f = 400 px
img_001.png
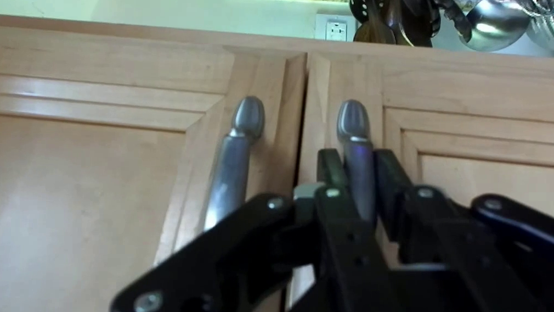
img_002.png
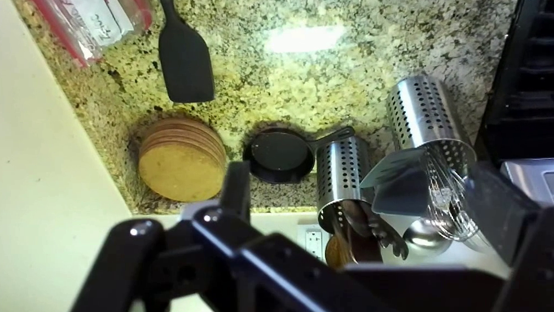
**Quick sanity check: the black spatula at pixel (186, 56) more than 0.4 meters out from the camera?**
yes

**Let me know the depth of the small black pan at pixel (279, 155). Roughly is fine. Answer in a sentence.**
Looking through the camera, the small black pan at pixel (279, 155) is about 0.88 meters away.

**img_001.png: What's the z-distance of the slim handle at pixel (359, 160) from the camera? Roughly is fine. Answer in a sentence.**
The distance from the camera to the slim handle at pixel (359, 160) is 0.16 meters.

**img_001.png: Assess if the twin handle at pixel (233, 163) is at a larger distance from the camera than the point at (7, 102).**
no

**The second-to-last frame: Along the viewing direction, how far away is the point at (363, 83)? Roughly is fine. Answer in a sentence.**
The point at (363, 83) is at a depth of 0.21 meters.

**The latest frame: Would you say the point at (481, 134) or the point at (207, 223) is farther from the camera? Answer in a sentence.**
Of the point at (481, 134) and the point at (207, 223), the one with the larger depth is the point at (481, 134).

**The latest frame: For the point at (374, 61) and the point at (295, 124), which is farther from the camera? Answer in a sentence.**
Seen from the camera, of the point at (374, 61) and the point at (295, 124) the further one is the point at (295, 124).

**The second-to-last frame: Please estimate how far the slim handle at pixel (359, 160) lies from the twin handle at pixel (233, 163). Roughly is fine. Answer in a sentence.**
Taking depth into account, the slim handle at pixel (359, 160) and the twin handle at pixel (233, 163) are 0.05 meters apart.

